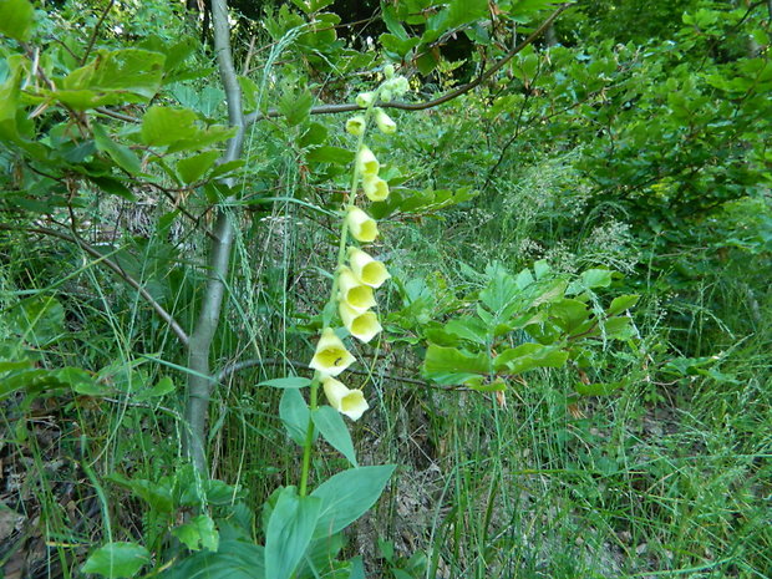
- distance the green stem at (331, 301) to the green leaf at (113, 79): 0.238 m
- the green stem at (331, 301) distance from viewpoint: 0.570 m
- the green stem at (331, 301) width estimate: 0.006 m
